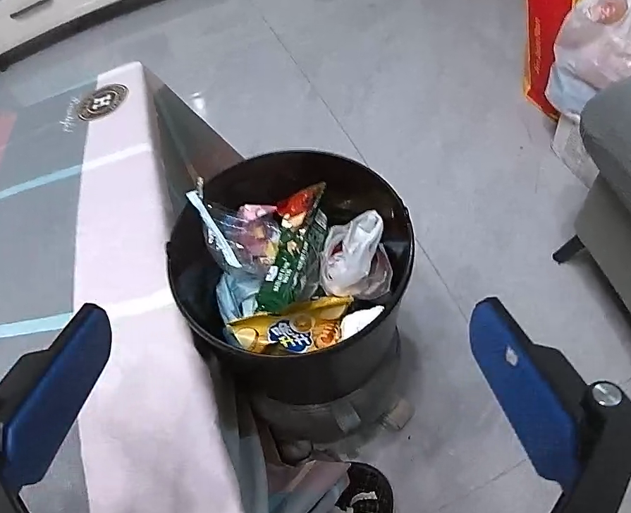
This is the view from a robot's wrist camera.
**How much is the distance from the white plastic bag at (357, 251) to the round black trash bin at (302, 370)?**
Roughly 111 mm

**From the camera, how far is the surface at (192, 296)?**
Roughly 396 mm

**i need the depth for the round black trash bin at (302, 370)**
Roughly 351 mm

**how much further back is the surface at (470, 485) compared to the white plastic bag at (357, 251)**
Roughly 233 mm

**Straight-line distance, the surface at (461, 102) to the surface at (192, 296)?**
Roughly 956 mm

